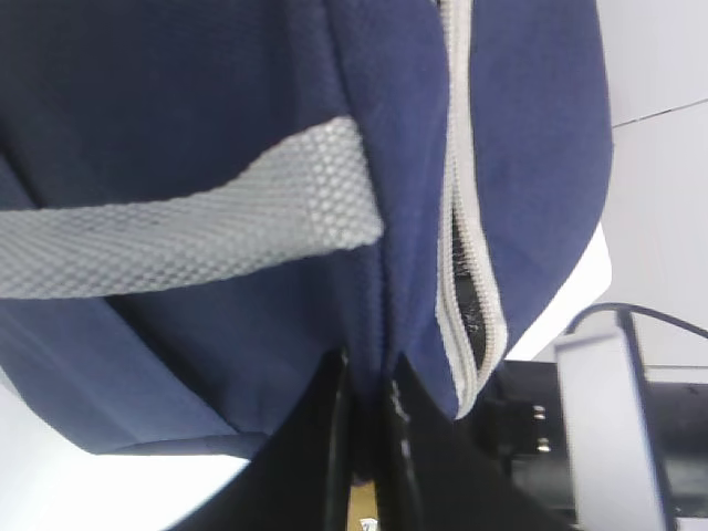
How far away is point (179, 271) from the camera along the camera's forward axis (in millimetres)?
84

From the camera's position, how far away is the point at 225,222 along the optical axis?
8.1cm

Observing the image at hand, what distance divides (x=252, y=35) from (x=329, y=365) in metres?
0.050

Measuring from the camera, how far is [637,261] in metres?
0.774

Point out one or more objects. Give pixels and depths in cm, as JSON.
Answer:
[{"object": "grey strap", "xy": [188, 226], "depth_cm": 8.4}]

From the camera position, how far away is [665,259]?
0.754 m

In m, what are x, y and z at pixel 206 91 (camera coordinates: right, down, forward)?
(-0.023, -0.024, 0.085)

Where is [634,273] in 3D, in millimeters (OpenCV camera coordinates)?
(397, 37, 778)

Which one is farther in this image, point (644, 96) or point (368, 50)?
point (644, 96)

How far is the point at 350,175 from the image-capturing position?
0.073 m

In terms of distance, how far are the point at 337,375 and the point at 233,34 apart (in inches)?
2.04

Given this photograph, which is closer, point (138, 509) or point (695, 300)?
point (138, 509)

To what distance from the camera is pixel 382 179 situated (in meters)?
0.075

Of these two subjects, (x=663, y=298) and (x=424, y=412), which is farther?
(x=663, y=298)

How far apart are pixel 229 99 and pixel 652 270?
809 millimetres

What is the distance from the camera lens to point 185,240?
0.083m

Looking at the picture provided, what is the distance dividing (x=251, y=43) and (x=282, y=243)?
2.9 centimetres

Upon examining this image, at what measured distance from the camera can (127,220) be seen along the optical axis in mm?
89
